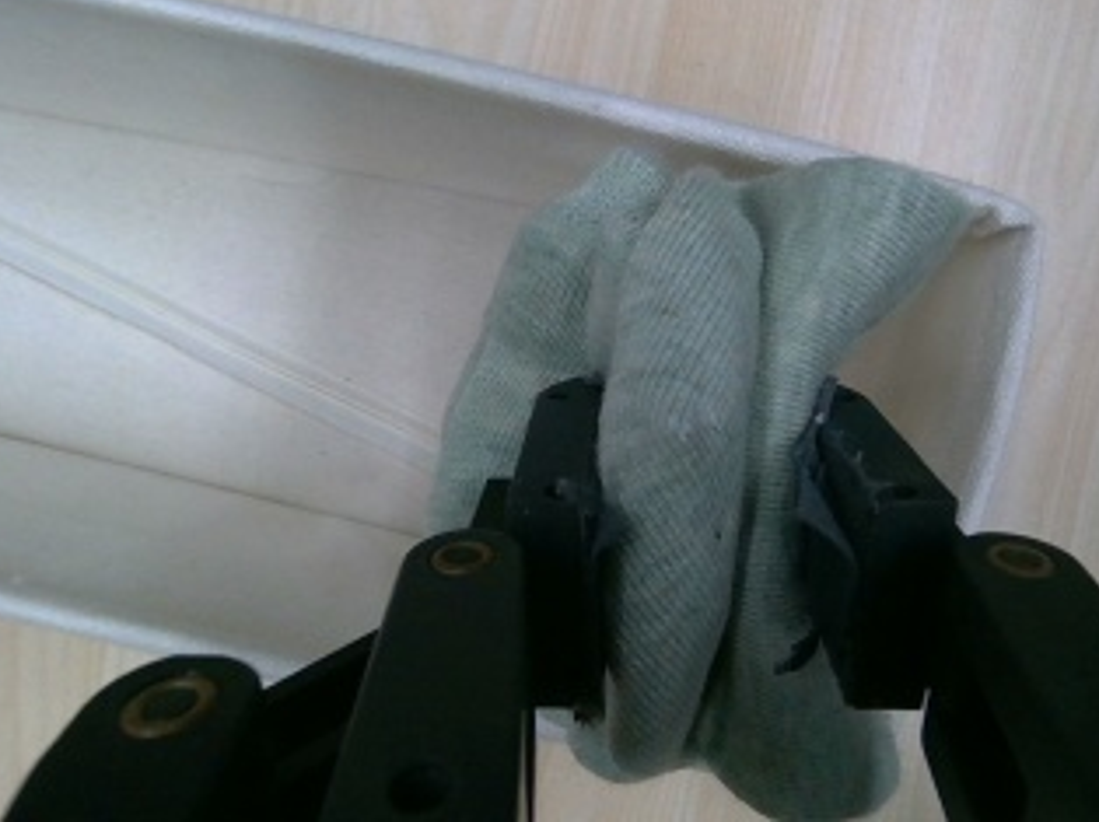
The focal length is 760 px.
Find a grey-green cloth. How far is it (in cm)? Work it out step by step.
Pixel: (694, 288)
Opposite edges: (645, 773), (726, 181)
Span in the image = sqrt((726 - 645)**2 + (773 - 181)**2) = 598 px
Physical span ~ 7.3 cm
Distance = focal length * physical span / span in the image = 760 * 7.3 / 598 = 9.3 cm
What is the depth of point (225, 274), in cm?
21.7
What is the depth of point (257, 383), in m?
0.217
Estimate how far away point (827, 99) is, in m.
0.222
